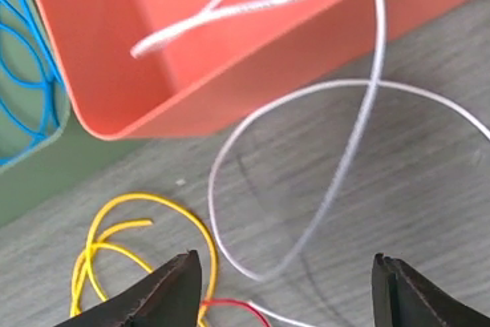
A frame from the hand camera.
Tell me which way, left or right, the TCP should go for the orange-red plastic tray located at <102, 37>.
=> Left
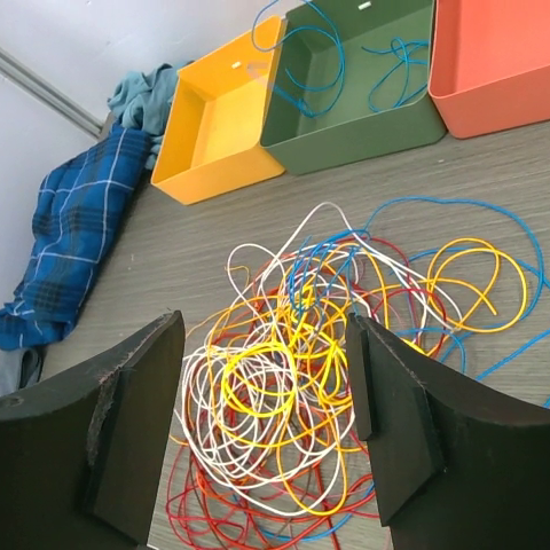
Tell me which way, left or right, the TCP should go for the green tray located at <352, 138>.
=> Right
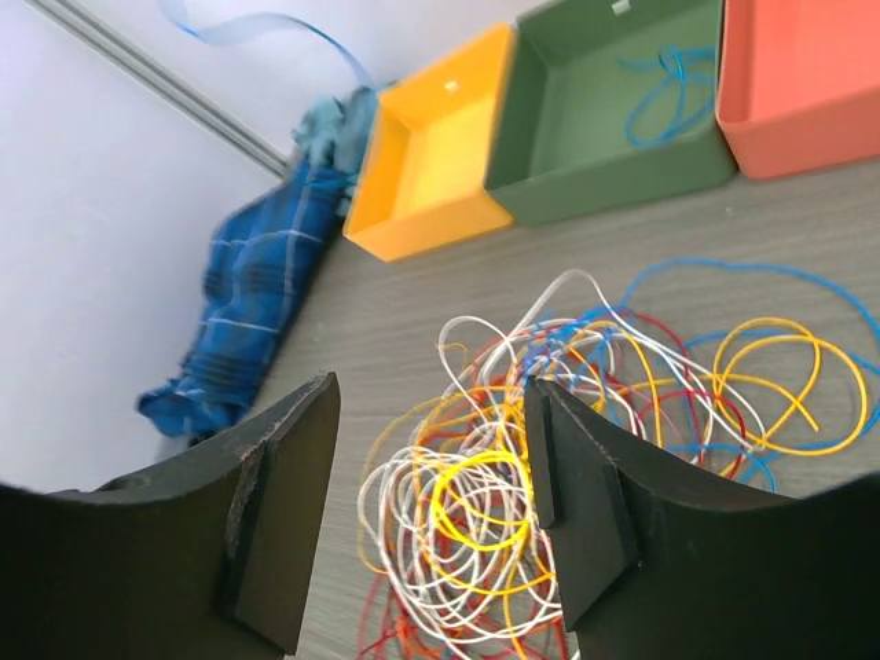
Tell me which way, left or right, the TCP should go for the orange bin located at <811, 124>.
=> Right
